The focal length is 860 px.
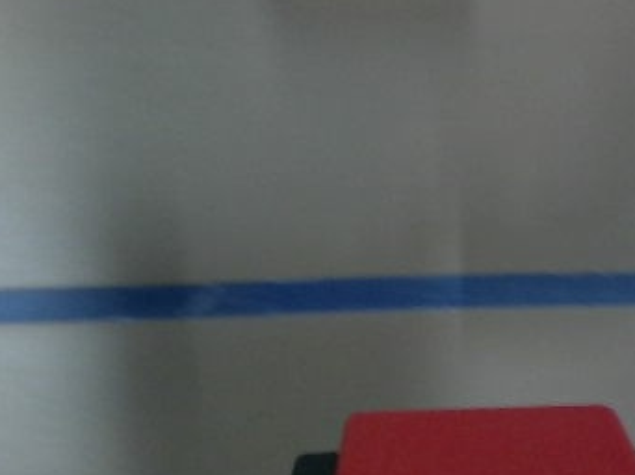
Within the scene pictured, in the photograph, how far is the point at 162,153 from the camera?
22.9cm

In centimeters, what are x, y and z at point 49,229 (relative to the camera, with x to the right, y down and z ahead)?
(-7.0, -0.2, 23.6)

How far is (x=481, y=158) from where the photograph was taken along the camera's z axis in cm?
22.2

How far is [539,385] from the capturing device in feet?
0.77

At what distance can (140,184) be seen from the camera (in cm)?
23.1

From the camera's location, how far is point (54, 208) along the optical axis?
234 millimetres

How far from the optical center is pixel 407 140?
0.731 feet

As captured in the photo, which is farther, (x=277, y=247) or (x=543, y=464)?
(x=277, y=247)

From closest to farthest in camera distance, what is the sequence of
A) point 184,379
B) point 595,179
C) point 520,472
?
1. point 520,472
2. point 595,179
3. point 184,379

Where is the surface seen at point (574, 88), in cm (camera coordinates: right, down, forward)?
(6.7, -3.9, 21.6)

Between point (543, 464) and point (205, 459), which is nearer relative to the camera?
point (543, 464)

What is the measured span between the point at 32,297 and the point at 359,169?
0.09 m

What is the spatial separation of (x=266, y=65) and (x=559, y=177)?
0.08 metres

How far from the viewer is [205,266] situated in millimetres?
235

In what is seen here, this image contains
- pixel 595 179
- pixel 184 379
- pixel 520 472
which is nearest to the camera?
pixel 520 472

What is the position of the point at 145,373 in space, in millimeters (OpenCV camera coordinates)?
(-46, 37, 242)

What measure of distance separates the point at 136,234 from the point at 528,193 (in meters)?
0.10

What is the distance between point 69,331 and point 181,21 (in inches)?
3.46

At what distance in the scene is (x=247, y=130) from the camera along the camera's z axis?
22.6cm

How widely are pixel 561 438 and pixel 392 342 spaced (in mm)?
97

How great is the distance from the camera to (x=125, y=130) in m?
0.23

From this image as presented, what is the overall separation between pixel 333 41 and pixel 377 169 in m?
0.04
